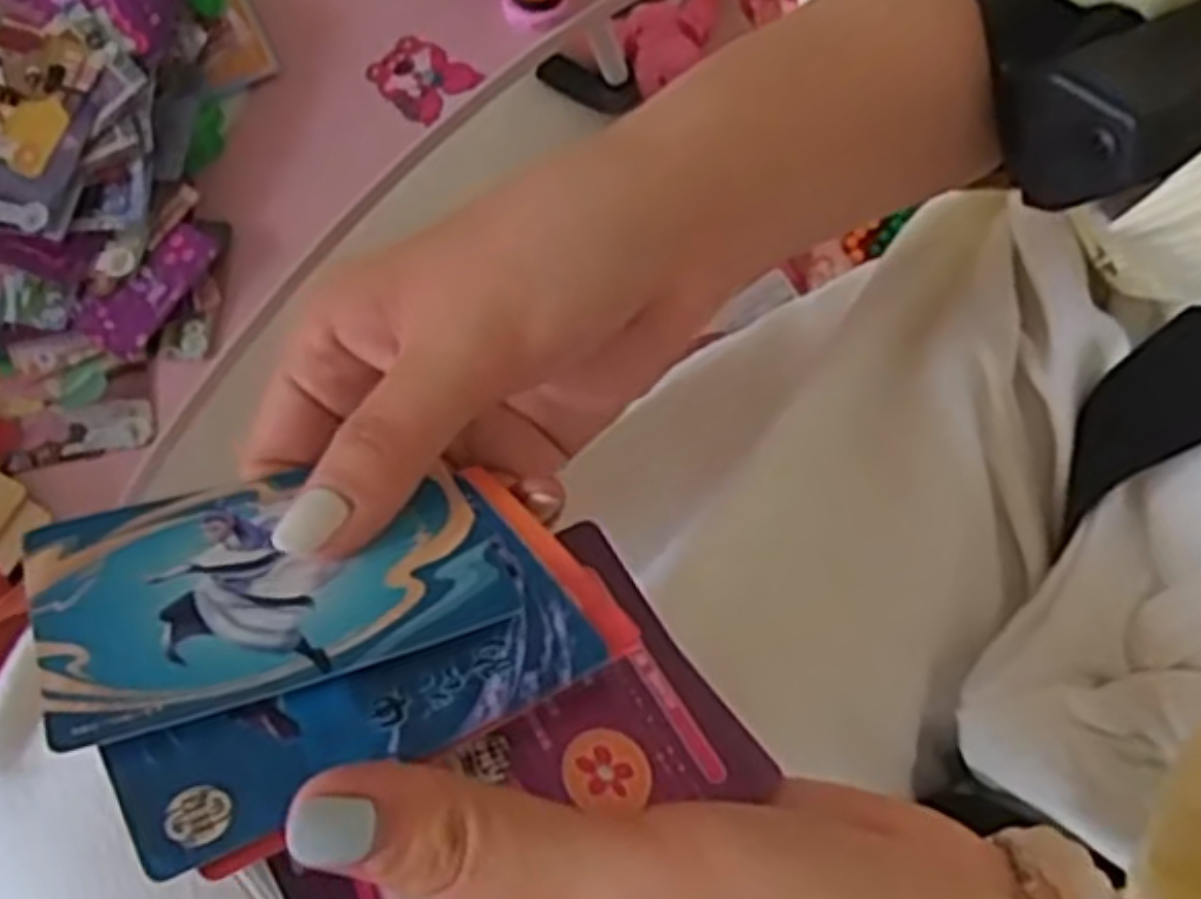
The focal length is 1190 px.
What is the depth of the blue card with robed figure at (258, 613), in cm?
22.7
